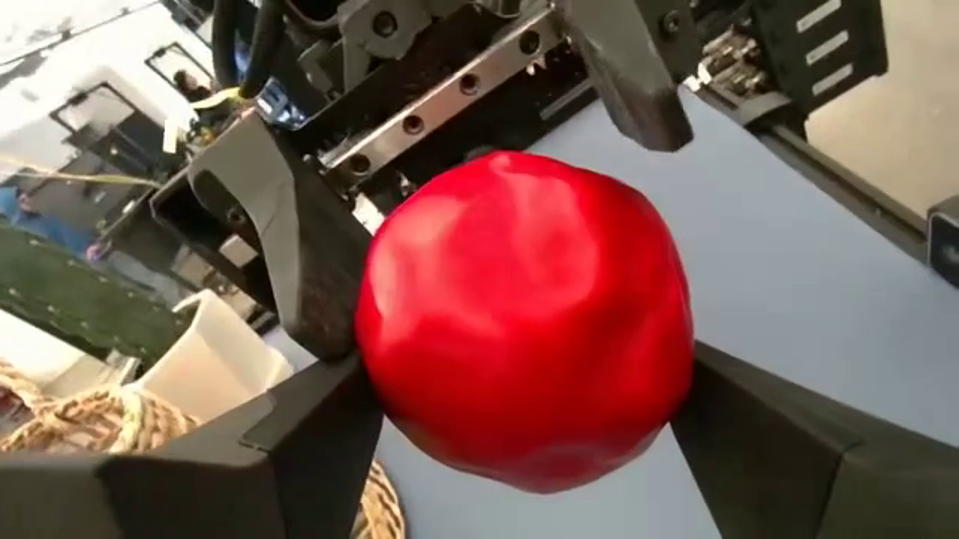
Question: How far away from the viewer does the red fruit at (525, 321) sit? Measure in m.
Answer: 0.076 metres

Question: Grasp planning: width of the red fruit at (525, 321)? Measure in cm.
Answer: 6.0 centimetres

